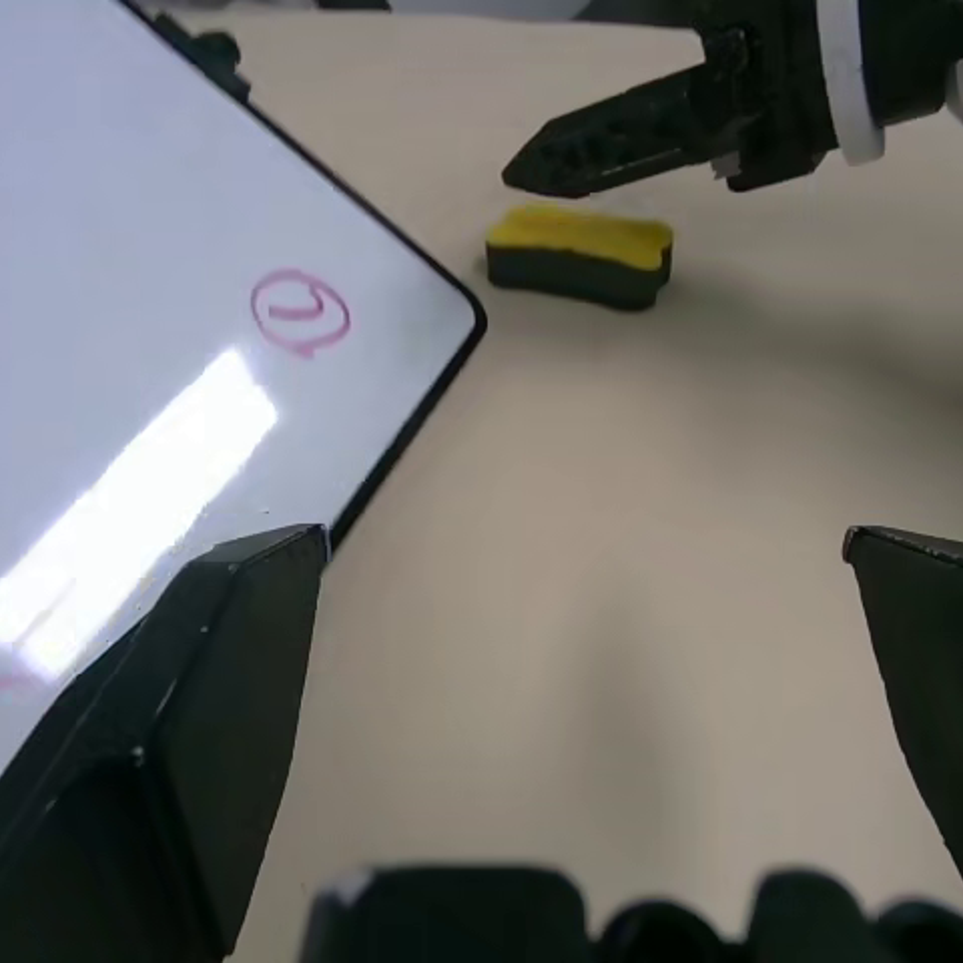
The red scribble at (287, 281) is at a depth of 21.7 centimeters.
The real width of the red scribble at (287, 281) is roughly 2.7 centimeters.
